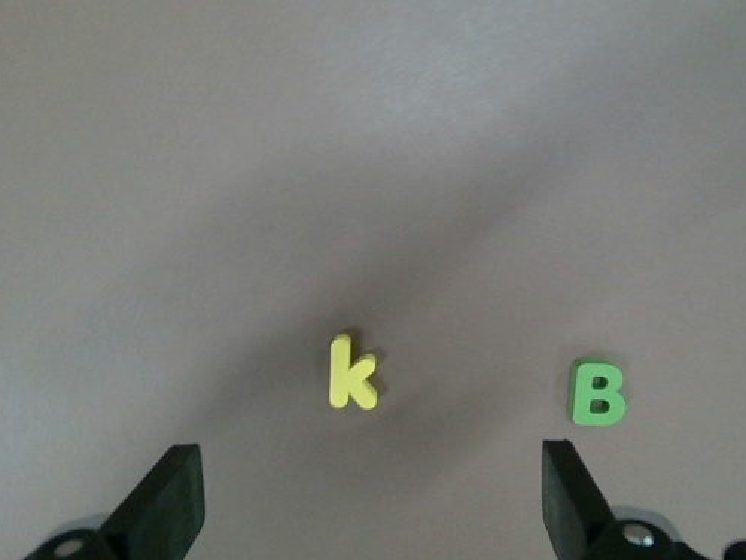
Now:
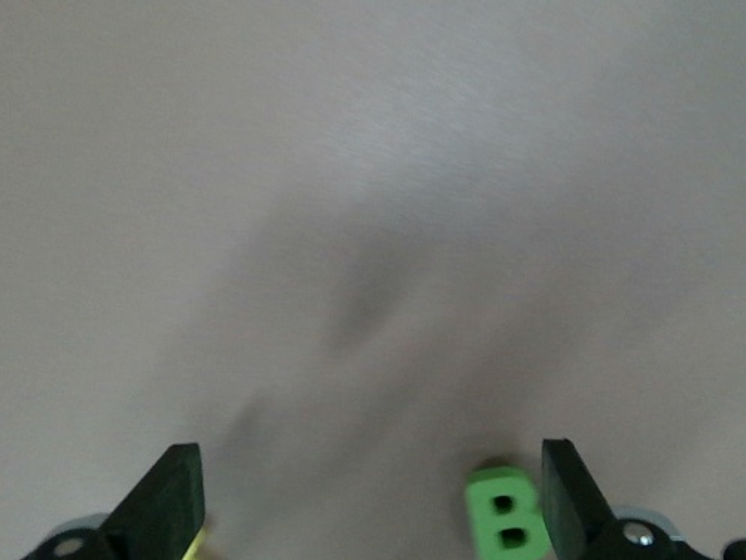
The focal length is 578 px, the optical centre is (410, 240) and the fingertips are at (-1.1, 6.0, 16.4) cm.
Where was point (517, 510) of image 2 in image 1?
[607, 388]
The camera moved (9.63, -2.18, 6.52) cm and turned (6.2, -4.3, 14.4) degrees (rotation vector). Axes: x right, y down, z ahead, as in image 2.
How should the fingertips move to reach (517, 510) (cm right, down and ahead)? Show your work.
Match in image 1: (607, 388)
Lens distortion: small
With the camera's turn undone = (607, 388) rotated by (-6.2, 4.3, -14.4) degrees = (704, 398)
Parallax in x = 704 - 517 = 187 px
Pixels from centre = 704 - 410 = 294 px
Depth = (focal length * move right - pixels from centre * move ahead) / parallax = (578 * 9.63 - 294 * 6.52) / 187 = (5566.14 - 1916.88) / 187 = 3649.26 / 187 = 19.5 cm
Right of the camera = (x - centre x) * depth / focal length = (517 - 410) * 19.5 / 578 = 3.6 cm
Down from the camera = (y - centre y) * depth / focal length = (510 - 240) * 19.5 / 578 = 9.1 cm
Offset = (right, down, depth) - fingertips = (3.6, 9.1, 19.5) - (-1.1, 6.0, 16.4) = (4.7, 3.1, 3.1) cm
Between the fingers? no
